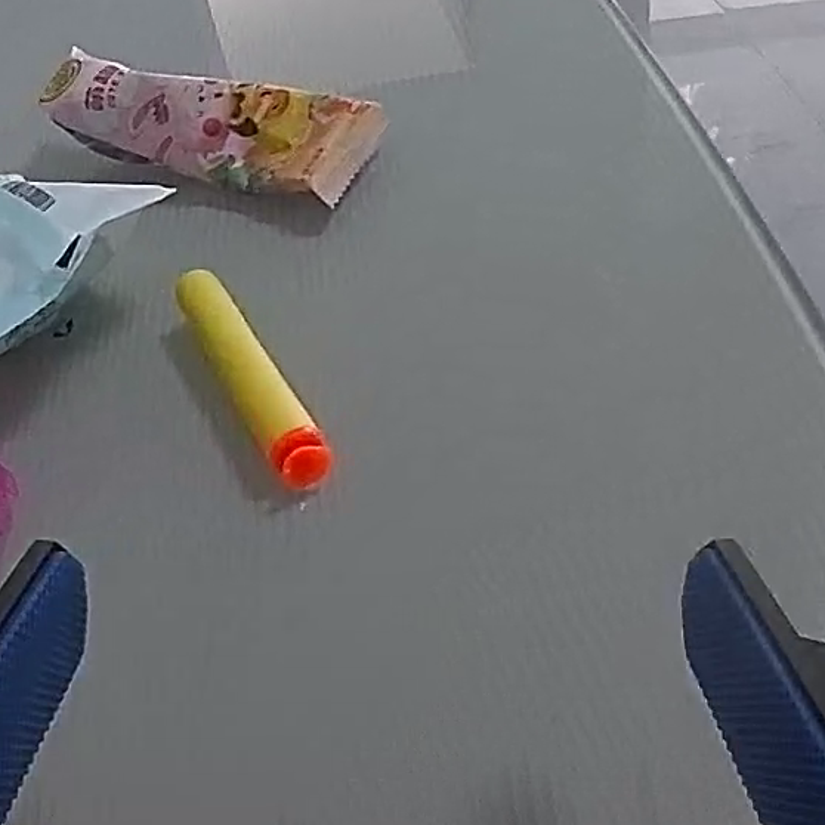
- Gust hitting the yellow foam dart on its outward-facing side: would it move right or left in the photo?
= right
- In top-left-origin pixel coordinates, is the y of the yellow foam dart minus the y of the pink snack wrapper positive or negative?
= positive
